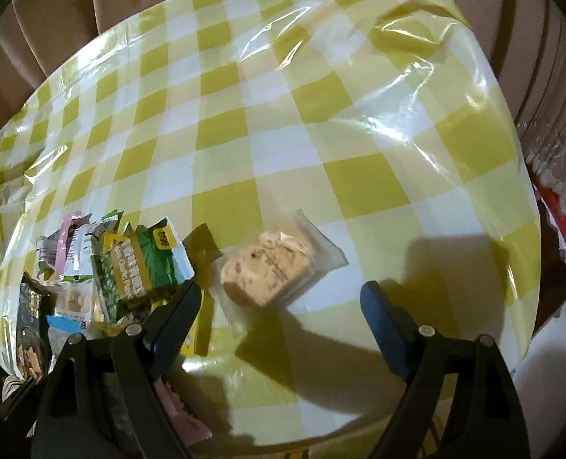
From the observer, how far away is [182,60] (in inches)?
10.70

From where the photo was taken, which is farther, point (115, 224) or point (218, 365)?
point (115, 224)

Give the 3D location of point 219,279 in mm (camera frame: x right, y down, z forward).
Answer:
(-42, 33, 147)

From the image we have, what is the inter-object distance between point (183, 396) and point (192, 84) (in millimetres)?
353

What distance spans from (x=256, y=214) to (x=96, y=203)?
19.6cm

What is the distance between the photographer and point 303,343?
0.12 m

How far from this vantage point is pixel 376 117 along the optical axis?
0.18m

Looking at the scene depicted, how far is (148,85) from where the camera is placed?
10.77 inches

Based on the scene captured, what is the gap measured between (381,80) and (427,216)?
130mm

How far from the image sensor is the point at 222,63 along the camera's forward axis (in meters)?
0.27

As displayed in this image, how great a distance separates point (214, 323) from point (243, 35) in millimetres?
381

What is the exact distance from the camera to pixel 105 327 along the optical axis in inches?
4.83

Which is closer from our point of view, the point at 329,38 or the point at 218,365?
the point at 218,365

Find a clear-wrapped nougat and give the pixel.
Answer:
(270,269)

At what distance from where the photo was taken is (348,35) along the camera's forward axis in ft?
0.55

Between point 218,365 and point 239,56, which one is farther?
point 239,56

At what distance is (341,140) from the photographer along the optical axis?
0.19m

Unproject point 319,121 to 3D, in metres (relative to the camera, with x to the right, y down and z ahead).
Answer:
(0.035, -0.103, 0.204)
